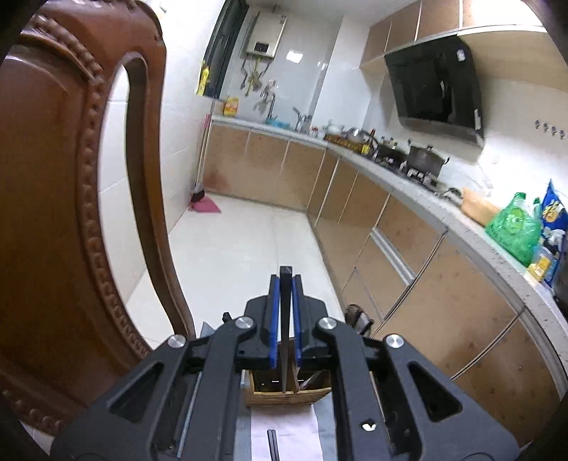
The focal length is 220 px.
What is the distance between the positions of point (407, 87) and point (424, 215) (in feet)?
3.996

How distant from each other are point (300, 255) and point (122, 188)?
1.272 metres

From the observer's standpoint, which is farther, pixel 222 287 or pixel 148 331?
pixel 222 287

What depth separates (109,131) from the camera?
1.617 feet

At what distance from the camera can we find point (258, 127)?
1870 mm

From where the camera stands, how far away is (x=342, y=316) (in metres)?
1.169

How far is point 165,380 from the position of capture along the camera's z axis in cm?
4.7

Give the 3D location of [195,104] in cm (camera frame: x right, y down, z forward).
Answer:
(-59.9, -81.4, 121.1)

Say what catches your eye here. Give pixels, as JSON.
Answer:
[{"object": "slatted wooden utensil holder", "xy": [287, 392]}]

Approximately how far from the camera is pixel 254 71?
78.23 inches

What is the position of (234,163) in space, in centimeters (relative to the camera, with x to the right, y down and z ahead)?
(-48.8, -60.3, 203.2)

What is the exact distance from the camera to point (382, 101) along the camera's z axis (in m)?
1.815

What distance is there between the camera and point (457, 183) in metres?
1.033

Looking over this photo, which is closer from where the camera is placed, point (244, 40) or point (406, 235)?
point (406, 235)

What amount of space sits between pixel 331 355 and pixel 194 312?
1.055 metres

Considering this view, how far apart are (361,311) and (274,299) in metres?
0.255

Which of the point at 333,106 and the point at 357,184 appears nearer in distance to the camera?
the point at 357,184

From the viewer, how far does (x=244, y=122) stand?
183.9 centimetres
